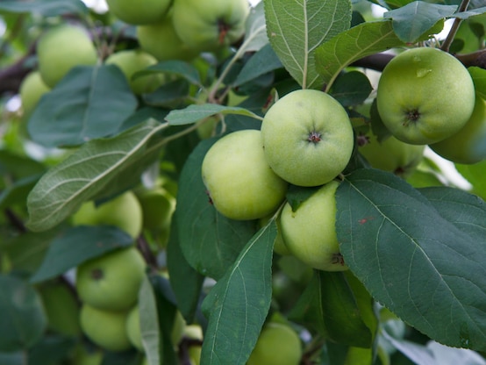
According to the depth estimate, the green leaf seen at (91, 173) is 63cm from the camera.
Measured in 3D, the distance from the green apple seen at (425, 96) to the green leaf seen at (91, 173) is 24cm.
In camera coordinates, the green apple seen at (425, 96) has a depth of 53cm.
